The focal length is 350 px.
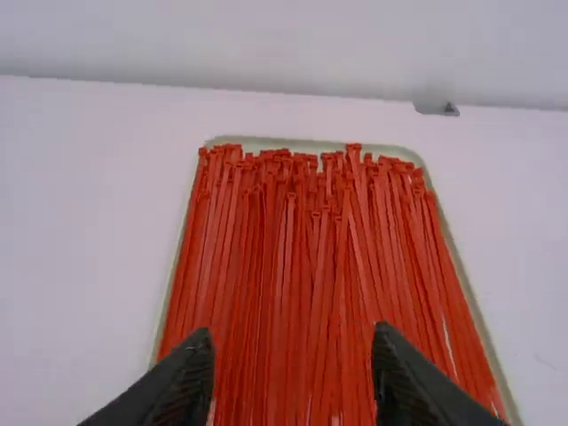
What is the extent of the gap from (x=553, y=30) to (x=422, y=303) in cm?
44.1

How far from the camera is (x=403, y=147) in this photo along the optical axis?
1.390 feet

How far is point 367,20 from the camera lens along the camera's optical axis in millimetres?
452

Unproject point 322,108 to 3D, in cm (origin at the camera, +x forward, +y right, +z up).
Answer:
(48.7, 4.3, 15.1)

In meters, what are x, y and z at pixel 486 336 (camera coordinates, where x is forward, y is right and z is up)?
(0.283, 0.161, -0.099)

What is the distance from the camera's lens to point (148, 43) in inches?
18.34

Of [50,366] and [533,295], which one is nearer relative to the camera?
[50,366]

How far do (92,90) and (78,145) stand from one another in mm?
119

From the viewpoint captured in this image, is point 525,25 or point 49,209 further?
point 525,25

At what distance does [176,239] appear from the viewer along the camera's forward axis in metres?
0.317

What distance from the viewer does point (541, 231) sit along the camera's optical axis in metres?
0.370

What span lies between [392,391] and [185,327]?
216 millimetres

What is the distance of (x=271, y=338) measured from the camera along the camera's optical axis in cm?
26.3

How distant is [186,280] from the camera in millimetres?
288

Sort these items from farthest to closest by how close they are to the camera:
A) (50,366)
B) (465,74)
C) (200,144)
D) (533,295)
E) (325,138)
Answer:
(465,74), (325,138), (200,144), (533,295), (50,366)

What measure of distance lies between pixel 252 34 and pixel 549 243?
43.5 cm

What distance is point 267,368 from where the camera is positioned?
0.249m
